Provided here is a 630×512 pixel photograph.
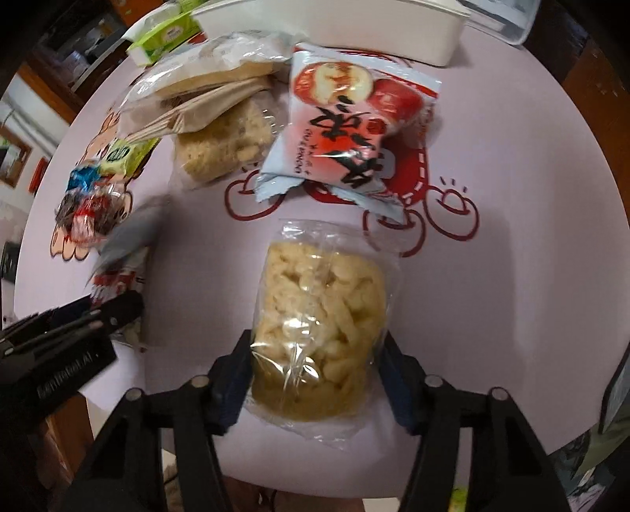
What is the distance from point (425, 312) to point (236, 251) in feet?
0.391

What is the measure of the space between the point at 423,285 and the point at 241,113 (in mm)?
165

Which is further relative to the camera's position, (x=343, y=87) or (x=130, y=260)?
(x=130, y=260)

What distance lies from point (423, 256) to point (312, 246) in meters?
0.070

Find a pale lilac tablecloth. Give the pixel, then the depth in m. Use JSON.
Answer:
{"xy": [492, 283], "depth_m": 0.126}

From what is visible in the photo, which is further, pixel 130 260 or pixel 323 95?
pixel 130 260

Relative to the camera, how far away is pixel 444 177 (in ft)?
0.469

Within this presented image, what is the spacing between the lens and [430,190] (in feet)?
0.464

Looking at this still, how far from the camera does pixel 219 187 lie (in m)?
0.155

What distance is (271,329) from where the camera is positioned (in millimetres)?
102

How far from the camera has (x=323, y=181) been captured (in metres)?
0.112

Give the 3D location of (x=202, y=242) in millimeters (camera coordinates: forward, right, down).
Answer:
(148, -75, -19)

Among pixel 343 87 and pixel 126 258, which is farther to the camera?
pixel 126 258

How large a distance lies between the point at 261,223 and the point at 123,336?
0.125m

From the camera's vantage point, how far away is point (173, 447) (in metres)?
0.120

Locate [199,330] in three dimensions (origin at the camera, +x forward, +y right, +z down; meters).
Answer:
(0.136, -0.073, 0.037)

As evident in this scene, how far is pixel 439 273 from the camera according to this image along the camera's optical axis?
0.131 meters

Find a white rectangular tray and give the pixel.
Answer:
(354,35)

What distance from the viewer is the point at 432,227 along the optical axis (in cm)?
13.6
